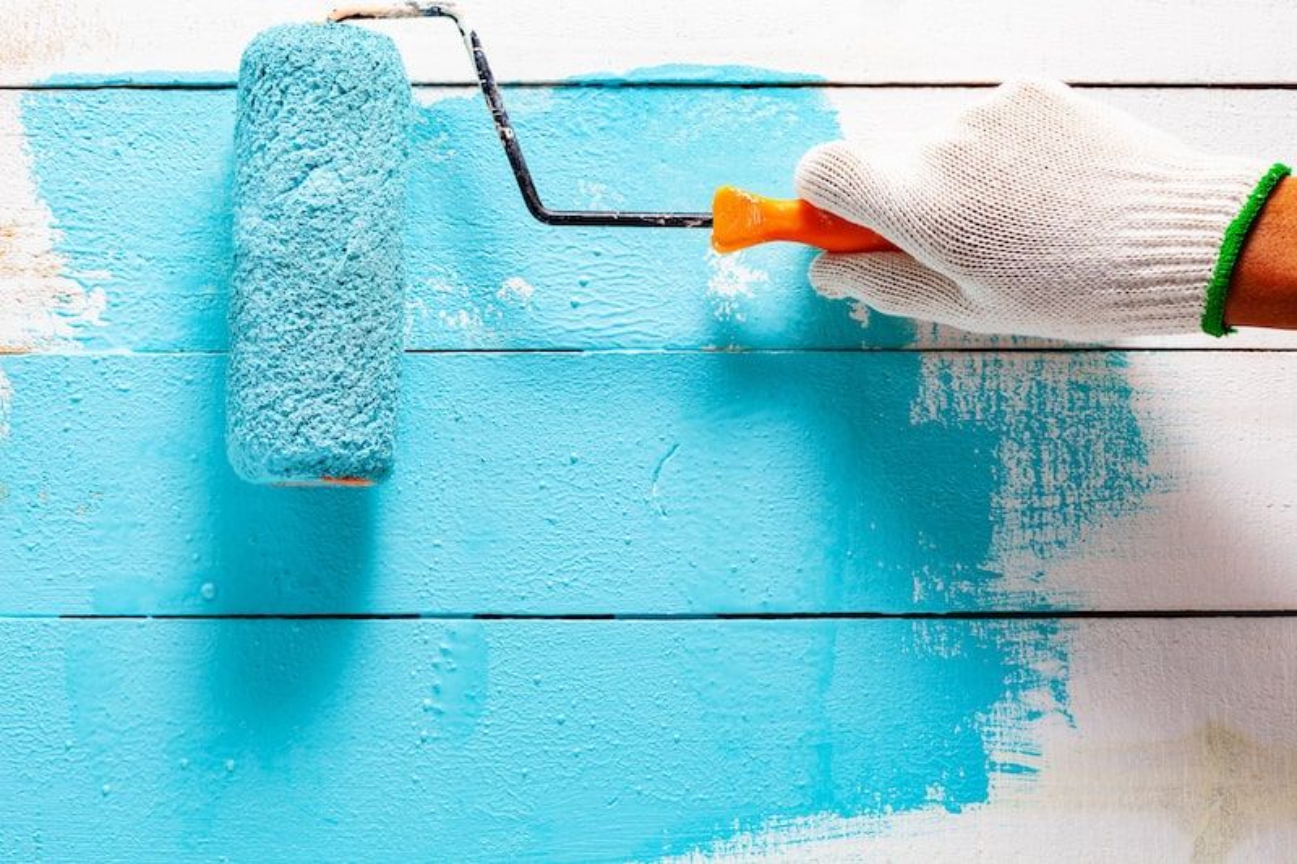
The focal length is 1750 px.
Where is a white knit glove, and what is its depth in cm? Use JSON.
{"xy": [1041, 222], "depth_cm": 66.9}
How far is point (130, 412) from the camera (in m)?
0.73
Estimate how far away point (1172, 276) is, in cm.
65.8
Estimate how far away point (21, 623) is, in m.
0.72
